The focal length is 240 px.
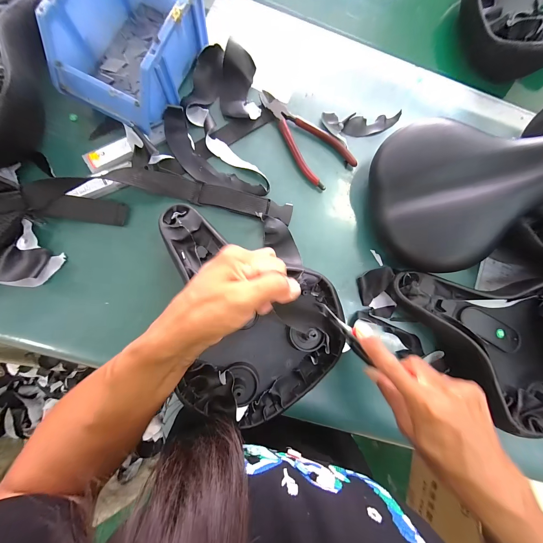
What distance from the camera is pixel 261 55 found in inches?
13.59

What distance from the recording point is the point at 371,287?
33.0 centimetres

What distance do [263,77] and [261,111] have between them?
5.5 centimetres

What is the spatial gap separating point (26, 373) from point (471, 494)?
836 millimetres

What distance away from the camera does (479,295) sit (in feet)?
0.96

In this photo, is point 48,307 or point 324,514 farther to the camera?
point 48,307

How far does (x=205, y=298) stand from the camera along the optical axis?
0.17 meters

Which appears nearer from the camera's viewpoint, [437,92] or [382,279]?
[382,279]

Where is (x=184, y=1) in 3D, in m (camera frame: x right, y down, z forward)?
(-0.092, -0.285, 0.258)

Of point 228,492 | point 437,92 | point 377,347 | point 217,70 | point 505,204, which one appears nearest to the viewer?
point 228,492

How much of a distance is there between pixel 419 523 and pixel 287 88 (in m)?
0.47

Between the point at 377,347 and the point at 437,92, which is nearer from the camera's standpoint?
the point at 377,347

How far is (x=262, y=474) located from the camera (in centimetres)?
16.4

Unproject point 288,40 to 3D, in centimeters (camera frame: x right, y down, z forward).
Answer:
(2.5, -34.0, 36.0)

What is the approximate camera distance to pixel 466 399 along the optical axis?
0.20 meters

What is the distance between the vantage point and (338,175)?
34.4cm

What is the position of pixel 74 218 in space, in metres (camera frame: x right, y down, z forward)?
(-0.232, -0.063, 0.289)

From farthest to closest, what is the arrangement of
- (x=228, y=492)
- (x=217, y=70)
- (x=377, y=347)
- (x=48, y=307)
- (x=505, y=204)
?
(x=217, y=70), (x=48, y=307), (x=505, y=204), (x=377, y=347), (x=228, y=492)

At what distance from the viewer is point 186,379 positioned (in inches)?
9.30

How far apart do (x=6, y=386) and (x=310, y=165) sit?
0.85 meters

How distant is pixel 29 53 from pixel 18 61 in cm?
2.7

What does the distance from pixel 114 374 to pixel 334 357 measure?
209 millimetres

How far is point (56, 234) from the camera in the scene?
292mm
